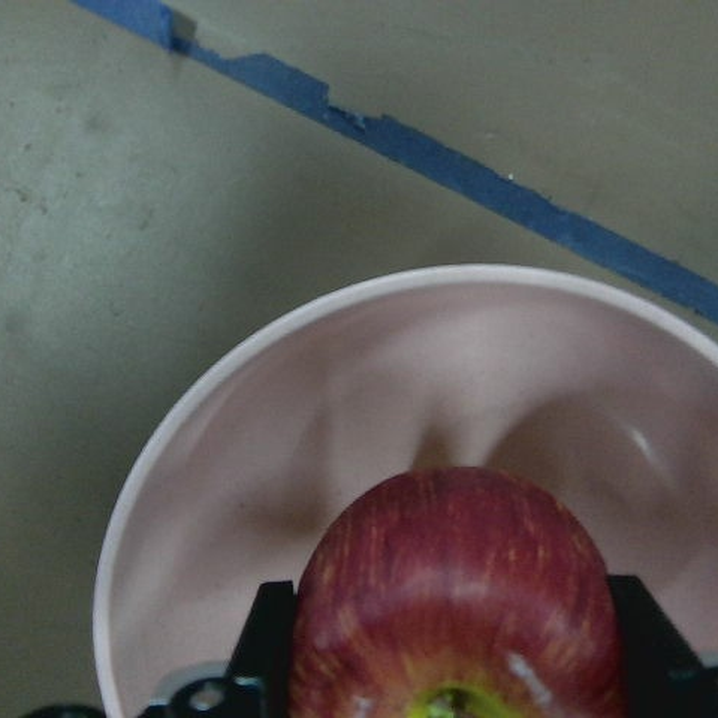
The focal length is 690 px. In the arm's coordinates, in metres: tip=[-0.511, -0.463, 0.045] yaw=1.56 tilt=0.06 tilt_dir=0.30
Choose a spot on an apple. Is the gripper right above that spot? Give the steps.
Apple: pixel (453, 599)
Where the gripper would land: (446, 609)
Gap right in the picture ≈ -0.001 m
Gap up in the picture ≈ 0.020 m
Picture right, in the arm's axes = (cos(yaw), sin(yaw)) = (cos(1.56), sin(1.56)) = (0.011, 1.000)
Picture up, in the arm's axes = (-sin(yaw), cos(yaw)) = (-1.000, 0.011)
Move = gap right × picture right + gap up × picture up = -0.001 × (0.011, 1.000) + 0.020 × (-1.000, 0.011) = (-0.020, -0.001) m
New position = tip + move = (-0.511, -0.463) + (-0.020, -0.001) = (-0.531, -0.464) m
Length of the move = √((-0.020)² + (-0.001)²) = 0.02002 m
Lined up (within 0.02 m)? 0.02002 ≥ 0.02, so no
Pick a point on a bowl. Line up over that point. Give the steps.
Bowl: pixel (549, 377)
Where the gripper would land: (446, 609)
Gap right in the picture ≈ 0.034 m
Gap up in the picture ≈ 0.046 m
Picture right, in the arm's axes = (cos(yaw), sin(yaw)) = (cos(1.56), sin(1.56)) = (0.011, 1.000)
Picture up, in the arm's axes = (-sin(yaw), cos(yaw)) = (-1.000, 0.011)
Move = gap right × picture right + gap up × picture up = 0.034 × (0.011, 1.000) + 0.046 × (-1.000, 0.011) = (-0.046, 0.035) m
New position = tip + move = (-0.511, -0.463) + (-0.046, 0.035) = (-0.557, -0.428) m
Length of the move = √((-0.046)² + 0.035²) = 0.058 m
Already lined up (within 0.02 m)? 0.058 ≥ 0.02, so no
